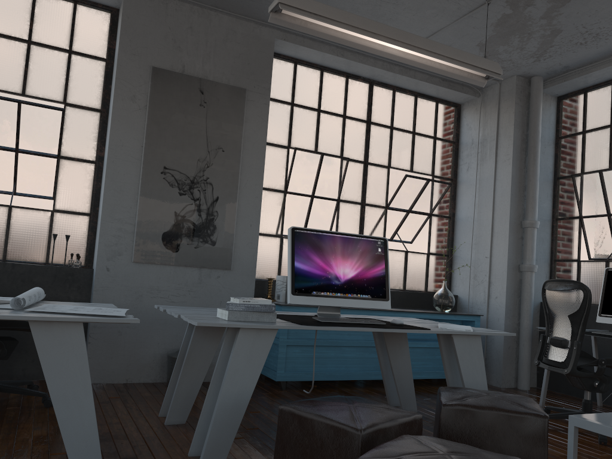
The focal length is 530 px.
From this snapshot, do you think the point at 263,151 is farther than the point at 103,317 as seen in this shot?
Yes

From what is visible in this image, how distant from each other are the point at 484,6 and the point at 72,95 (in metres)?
3.50

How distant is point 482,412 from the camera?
238 cm

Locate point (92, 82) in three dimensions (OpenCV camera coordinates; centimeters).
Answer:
(-183, -138, 454)

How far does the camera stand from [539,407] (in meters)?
2.48

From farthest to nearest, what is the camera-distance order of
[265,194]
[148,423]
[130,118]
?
1. [265,194]
2. [130,118]
3. [148,423]

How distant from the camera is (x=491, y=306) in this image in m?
5.59

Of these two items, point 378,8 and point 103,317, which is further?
point 378,8

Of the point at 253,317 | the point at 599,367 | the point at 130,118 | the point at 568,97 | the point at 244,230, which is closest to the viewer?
the point at 253,317

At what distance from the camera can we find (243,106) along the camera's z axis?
188 inches

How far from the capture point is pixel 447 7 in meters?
4.37

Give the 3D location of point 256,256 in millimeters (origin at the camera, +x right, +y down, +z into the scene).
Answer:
(-448, 113, 4810)

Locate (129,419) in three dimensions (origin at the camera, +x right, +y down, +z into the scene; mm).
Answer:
(-1084, 1077, 3262)

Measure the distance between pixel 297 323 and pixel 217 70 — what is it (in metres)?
2.81

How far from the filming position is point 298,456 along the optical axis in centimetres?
212

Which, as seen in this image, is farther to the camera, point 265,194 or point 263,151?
point 265,194

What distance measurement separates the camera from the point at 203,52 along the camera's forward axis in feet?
15.2

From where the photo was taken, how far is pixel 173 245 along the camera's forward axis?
446cm

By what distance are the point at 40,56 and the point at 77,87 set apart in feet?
1.18

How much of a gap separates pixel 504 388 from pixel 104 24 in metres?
5.11

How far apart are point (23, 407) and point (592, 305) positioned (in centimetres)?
502

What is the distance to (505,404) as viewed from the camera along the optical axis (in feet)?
8.03

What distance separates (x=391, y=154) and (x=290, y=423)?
4.21m
